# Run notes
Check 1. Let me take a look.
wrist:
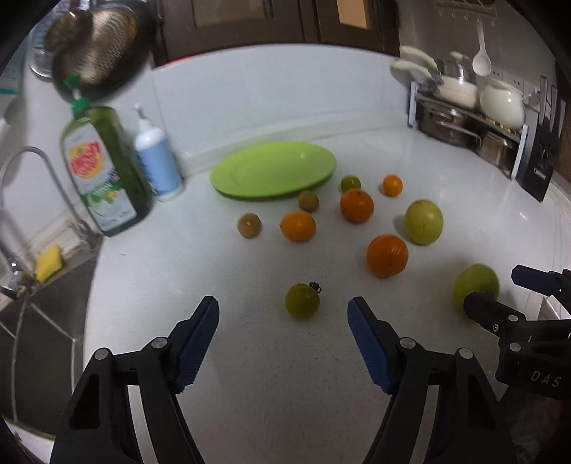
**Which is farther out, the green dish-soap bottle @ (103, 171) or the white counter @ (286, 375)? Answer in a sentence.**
Given the green dish-soap bottle @ (103, 171) and the white counter @ (286, 375), the farther one from the lens is the green dish-soap bottle.

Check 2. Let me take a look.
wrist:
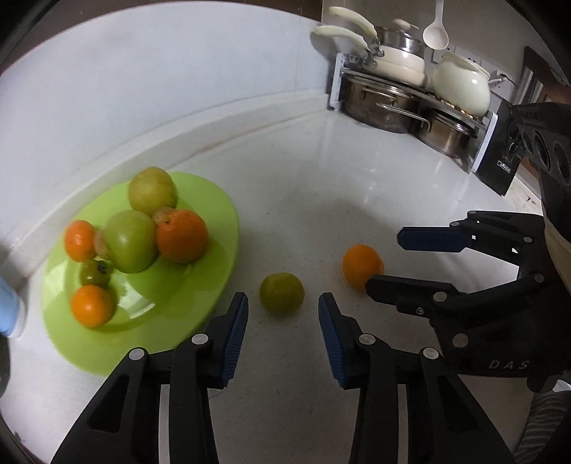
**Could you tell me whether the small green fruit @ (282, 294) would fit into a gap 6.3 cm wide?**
yes

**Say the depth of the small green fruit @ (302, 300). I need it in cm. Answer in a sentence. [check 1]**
The small green fruit @ (302, 300) is at a depth of 16.6 cm.

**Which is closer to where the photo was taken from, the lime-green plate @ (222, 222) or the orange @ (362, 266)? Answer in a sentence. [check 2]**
Looking at the lime-green plate @ (222, 222) and the orange @ (362, 266), what sits nearer the lens is the orange.

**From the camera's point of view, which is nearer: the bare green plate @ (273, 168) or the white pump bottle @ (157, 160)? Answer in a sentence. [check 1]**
Between the bare green plate @ (273, 168) and the white pump bottle @ (157, 160), the one more in the foreground is the white pump bottle.

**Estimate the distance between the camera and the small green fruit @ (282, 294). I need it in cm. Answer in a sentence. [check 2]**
The z-distance from the camera to the small green fruit @ (282, 294) is 13.4 cm.

